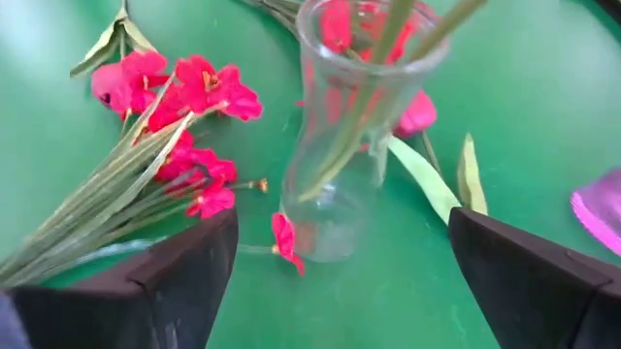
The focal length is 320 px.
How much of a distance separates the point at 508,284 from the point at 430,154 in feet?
0.609

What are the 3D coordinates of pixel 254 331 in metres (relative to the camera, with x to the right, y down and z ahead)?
(-0.031, 0.087, 0.175)

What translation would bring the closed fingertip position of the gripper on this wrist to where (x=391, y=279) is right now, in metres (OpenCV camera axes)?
(0.040, 0.047, 0.087)

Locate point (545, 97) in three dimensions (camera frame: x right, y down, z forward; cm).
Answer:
(22.8, -7.6, 30.1)

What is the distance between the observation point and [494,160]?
0.831ft

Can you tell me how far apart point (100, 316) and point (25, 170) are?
24.6 cm

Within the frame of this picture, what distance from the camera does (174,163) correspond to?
7.76 inches

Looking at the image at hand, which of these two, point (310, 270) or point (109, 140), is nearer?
point (310, 270)

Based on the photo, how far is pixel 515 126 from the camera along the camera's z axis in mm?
276

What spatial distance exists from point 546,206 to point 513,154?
0.049m

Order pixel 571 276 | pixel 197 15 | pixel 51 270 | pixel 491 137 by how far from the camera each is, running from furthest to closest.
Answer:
1. pixel 197 15
2. pixel 491 137
3. pixel 51 270
4. pixel 571 276

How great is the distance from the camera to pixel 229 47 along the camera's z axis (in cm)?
31.1

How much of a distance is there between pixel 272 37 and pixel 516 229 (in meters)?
0.303

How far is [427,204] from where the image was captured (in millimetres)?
227

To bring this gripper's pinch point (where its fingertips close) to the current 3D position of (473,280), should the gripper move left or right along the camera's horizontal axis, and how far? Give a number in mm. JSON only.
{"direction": "right", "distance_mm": 38}

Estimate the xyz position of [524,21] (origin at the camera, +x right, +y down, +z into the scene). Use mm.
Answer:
(257, -185, 372)

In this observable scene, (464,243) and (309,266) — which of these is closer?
(464,243)

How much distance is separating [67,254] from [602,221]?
340 mm

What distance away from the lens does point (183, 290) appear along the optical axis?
0.071m

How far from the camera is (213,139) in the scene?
247mm

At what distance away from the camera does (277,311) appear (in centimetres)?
18.2

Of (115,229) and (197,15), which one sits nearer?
(115,229)

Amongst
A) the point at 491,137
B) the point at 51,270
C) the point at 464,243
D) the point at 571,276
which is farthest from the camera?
the point at 491,137

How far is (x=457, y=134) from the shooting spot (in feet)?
0.875

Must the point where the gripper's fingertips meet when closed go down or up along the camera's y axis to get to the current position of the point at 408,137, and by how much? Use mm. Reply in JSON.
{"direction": "up", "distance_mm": 50}

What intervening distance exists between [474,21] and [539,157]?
0.198 m

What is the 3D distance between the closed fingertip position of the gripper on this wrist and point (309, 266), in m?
0.096
